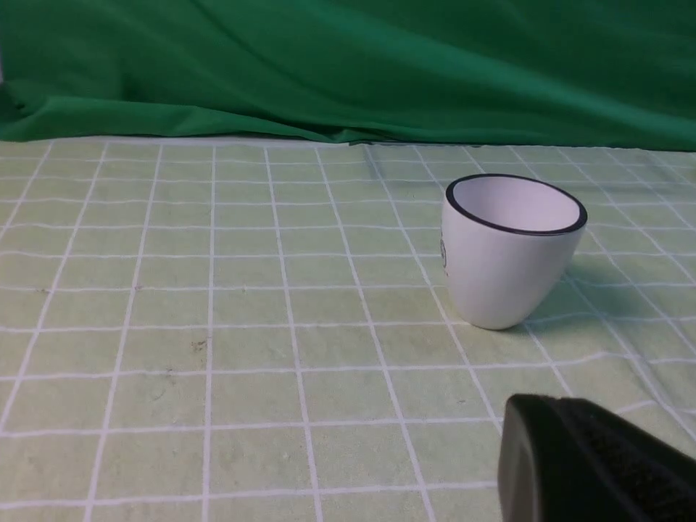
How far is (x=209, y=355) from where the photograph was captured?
13.74 inches

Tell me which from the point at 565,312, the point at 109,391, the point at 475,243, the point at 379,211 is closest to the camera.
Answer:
the point at 109,391

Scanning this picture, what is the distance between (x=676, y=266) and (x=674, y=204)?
0.111 m

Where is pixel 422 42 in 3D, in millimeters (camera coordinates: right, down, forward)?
(67, -200, 608)

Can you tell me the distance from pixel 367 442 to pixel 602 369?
5.81 inches

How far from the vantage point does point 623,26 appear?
62.6 cm

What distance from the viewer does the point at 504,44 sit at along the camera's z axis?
2.036ft

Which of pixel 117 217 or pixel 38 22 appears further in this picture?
pixel 38 22

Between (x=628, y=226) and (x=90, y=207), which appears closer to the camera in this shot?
(x=90, y=207)

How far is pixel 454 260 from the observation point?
0.374 metres

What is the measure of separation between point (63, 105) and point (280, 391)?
381mm

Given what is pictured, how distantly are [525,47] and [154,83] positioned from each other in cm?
34.4

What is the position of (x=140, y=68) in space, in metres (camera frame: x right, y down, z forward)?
(-0.188, -0.174, 0.586)

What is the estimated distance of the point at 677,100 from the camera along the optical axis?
66.9 centimetres

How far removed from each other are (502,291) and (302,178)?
237mm

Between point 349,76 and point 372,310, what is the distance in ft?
0.953

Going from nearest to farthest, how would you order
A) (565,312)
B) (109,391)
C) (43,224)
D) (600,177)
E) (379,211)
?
(109,391)
(565,312)
(43,224)
(379,211)
(600,177)

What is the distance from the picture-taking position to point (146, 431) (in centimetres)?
30.0

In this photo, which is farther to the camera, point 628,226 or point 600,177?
point 600,177

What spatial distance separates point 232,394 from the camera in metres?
0.326

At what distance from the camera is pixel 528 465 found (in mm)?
99

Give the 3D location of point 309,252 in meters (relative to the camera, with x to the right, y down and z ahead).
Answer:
(-0.026, -0.006, 0.451)

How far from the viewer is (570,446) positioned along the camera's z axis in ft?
0.322
